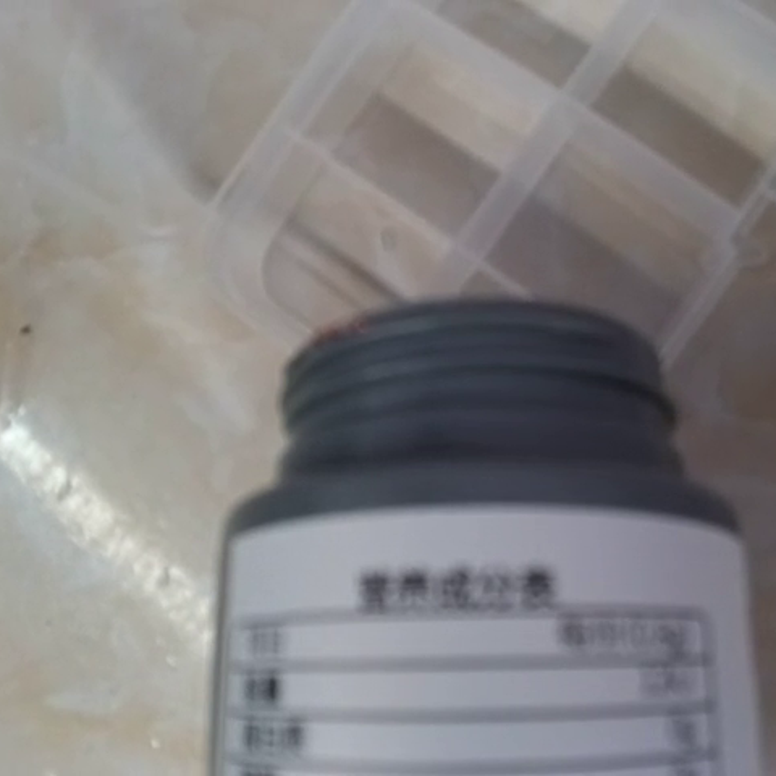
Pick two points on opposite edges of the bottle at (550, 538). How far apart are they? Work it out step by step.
Real span ~ 5.3 cm
Opposite edges: (227, 538), (739, 538)
Span in the image = 739 - 227 = 512 px
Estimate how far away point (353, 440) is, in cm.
7.9
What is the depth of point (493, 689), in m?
0.064
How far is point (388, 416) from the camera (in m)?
0.078
